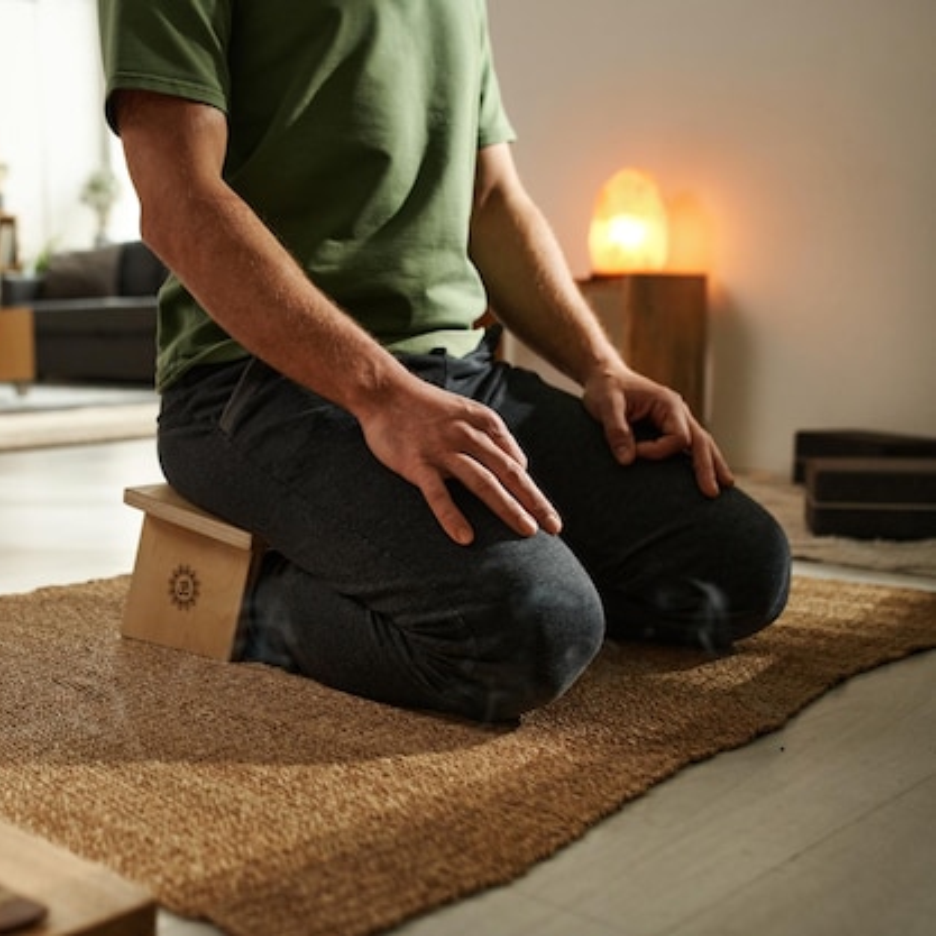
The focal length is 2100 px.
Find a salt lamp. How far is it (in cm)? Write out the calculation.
Location: (629, 225)
Edges: (625, 272), (634, 169)
Size in pixels = sqrt((634 - 625)**2 + (272 - 169)**2) = 103 px
True size ~ 19.0 cm
Depth = focal length * true size / size in pixels = 2100 * 19.0 / 103 = 387.4 cm
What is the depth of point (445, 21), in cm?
223.9
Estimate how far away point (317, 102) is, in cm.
215.8
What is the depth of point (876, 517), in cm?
295.0
